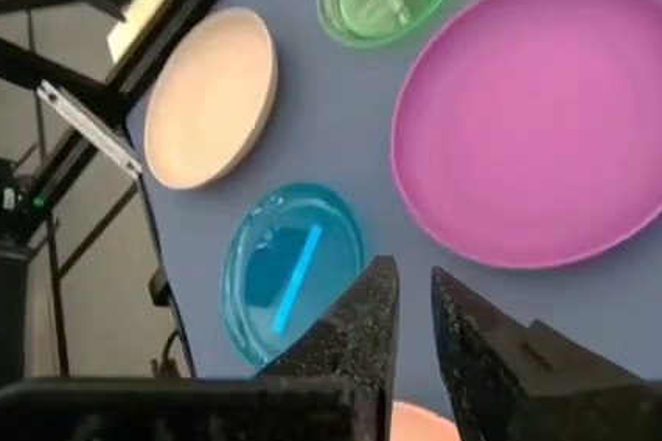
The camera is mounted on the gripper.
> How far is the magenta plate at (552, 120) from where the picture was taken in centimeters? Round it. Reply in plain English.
It's 32 cm away.
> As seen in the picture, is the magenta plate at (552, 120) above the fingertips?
Yes.
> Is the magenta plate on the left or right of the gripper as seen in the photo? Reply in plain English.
Right, judging by the image.
